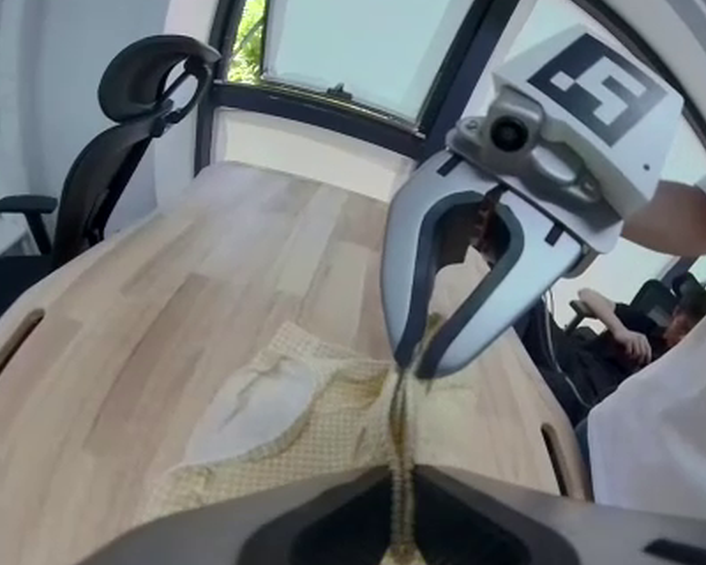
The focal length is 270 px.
pixel (368, 124) farther than pixel (360, 285) by - 56.0 cm.
pixel (348, 308) depth (from camera) - 35.7 cm.
depth to pixel (332, 325) - 32.4 cm.
nearer the camera, pixel (205, 357) or pixel (406, 295) - Pixel (406, 295).
pixel (286, 210) range from camera - 55.1 cm.
distance pixel (286, 210) to pixel (360, 285) - 25.5 cm.
